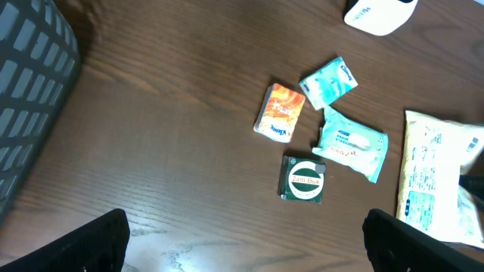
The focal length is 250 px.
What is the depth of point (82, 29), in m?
0.32
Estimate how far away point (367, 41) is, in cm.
41.9
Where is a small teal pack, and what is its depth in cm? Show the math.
Location: (327, 85)
Edge pixels: (308, 97), (349, 70)
Size in the image = sqrt((349 - 308)^2 + (97 - 70)^2) = 49 px
Actual size ≈ 7.6 cm
Distance from the camera = focal length * actual size / size in the image = 250 * 7.6 / 49 = 38.8 cm
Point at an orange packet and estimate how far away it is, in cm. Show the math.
Location: (283, 103)
Edge pixels: (270, 138), (288, 89)
Size in the image = sqrt((288 - 270)^2 + (138 - 89)^2) = 52 px
Actual size ≈ 7.5 cm
Distance from the camera = focal length * actual size / size in the image = 250 * 7.5 / 52 = 36.1 cm
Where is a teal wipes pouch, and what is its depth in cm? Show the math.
Location: (353, 144)
Edge pixels: (321, 130), (384, 160)
Size in the image = sqrt((384 - 321)^2 + (160 - 130)^2) = 70 px
Actual size ≈ 11.2 cm
Distance from the camera = focal length * actual size / size in the image = 250 * 11.2 / 70 = 40.0 cm
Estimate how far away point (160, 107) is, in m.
0.34
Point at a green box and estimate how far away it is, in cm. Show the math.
Location: (301, 181)
Edge pixels: (280, 177), (322, 182)
Size in the image = sqrt((322 - 280)^2 + (182 - 177)^2) = 42 px
Actual size ≈ 6.4 cm
Distance from the camera = focal length * actual size / size in the image = 250 * 6.4 / 42 = 38.1 cm
